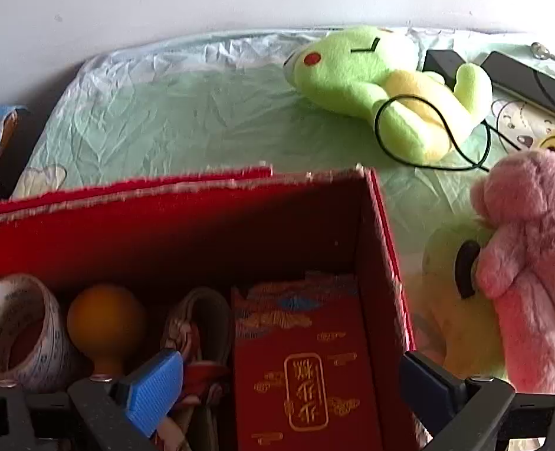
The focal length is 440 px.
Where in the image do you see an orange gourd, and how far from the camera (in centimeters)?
(107, 319), 26.6 centimeters

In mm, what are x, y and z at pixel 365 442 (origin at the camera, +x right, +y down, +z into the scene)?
(48, 118, 216)

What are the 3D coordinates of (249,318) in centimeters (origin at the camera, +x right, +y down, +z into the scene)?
(-1.7, 5.8, 26.9)

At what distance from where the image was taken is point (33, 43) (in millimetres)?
555

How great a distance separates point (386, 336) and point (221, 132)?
11.97 inches

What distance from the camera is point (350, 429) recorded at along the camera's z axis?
0.22 meters

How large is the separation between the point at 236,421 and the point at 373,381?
8.2cm

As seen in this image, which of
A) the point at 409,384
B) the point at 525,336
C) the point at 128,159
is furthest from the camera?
the point at 128,159

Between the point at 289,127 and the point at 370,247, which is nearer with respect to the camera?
the point at 370,247

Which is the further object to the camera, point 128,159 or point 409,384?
point 128,159

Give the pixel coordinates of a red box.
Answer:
(150, 225)

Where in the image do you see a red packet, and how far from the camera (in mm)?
[306,384], 241 mm

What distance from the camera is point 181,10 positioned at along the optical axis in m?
0.54

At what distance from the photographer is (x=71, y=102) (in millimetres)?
510

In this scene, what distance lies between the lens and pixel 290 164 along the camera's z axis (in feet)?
1.34

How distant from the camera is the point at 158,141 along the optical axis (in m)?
0.44

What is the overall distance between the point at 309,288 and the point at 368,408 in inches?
3.41

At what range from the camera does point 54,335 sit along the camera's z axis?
10.22 inches

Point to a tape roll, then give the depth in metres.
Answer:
[15, 331], 0.308 metres

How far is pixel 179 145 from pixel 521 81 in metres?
0.41

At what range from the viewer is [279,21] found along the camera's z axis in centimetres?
55.4

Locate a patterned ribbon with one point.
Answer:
(197, 337)

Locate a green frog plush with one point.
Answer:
(380, 89)
